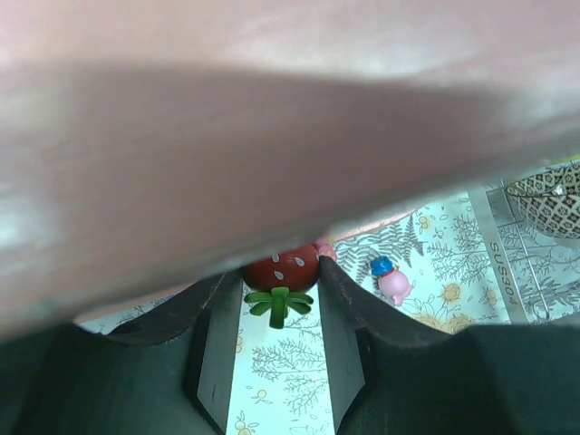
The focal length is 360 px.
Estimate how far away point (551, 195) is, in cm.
29.9
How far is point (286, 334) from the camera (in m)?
0.367
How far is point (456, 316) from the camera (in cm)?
38.0
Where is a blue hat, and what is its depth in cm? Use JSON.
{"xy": [381, 265], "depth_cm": 36.2}
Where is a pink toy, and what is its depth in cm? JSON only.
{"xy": [393, 283], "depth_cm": 35.6}
